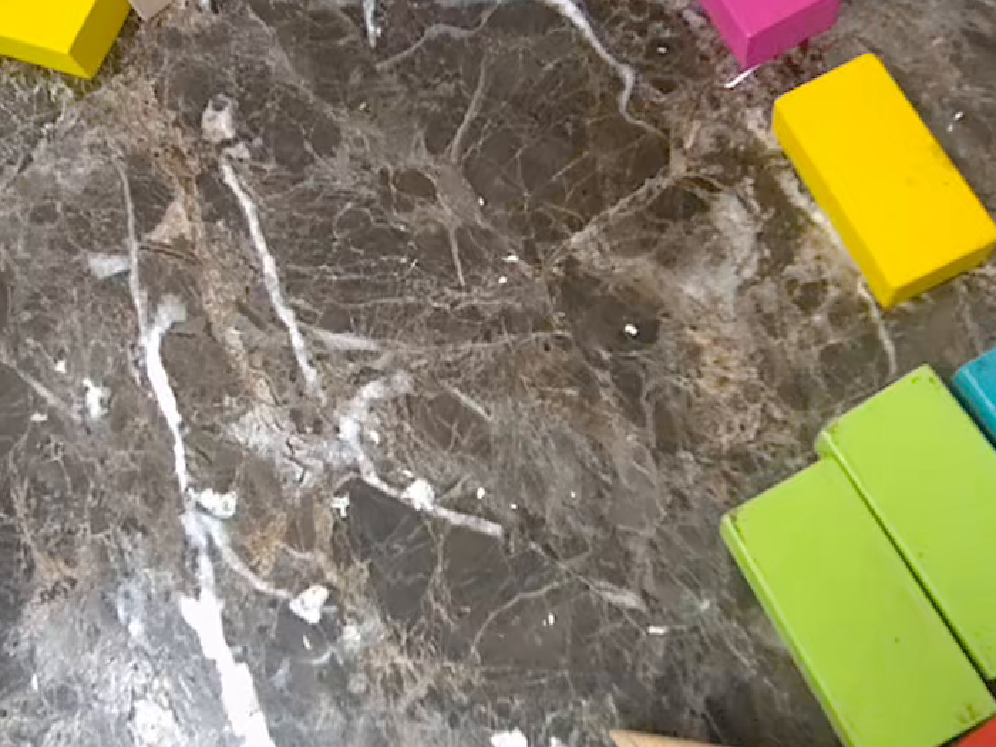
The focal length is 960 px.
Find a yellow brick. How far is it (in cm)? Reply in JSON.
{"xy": [915, 226], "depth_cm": 23.8}
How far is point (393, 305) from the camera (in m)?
0.277
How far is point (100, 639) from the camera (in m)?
0.262
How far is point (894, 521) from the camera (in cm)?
21.6
